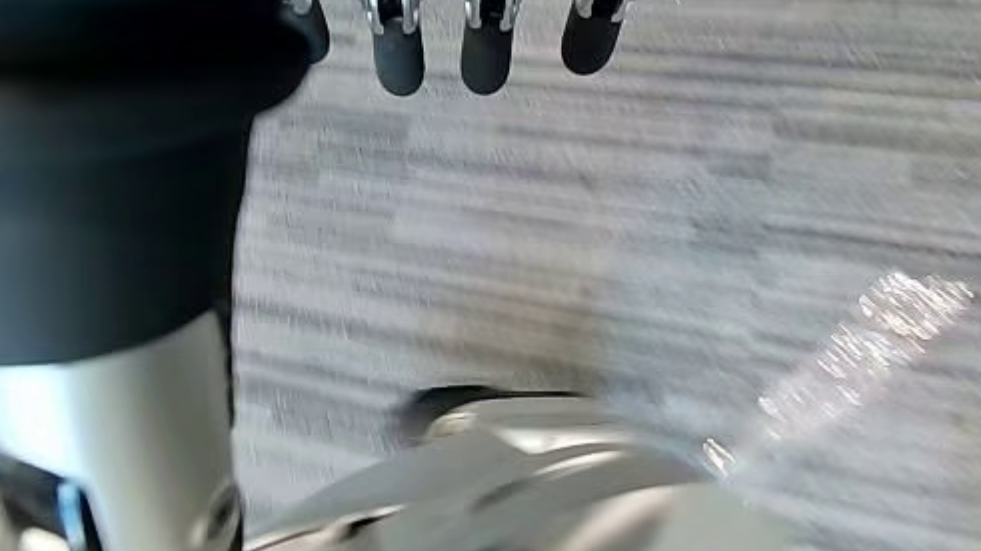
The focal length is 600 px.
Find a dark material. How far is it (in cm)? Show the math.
Pixel: (590, 40)
Opposite edges: (563, 37), (611, 51)
Size in pixels = √((611 − 563)² + (51 − 37)²) = 50 px
True size ≈ 1.4 cm
Depth = focal length × true size / size in pixels = 600 × 1.4 / 50 = 16.8 cm
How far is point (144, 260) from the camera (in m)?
0.059
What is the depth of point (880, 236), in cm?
53.3
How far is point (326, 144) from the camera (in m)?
0.660
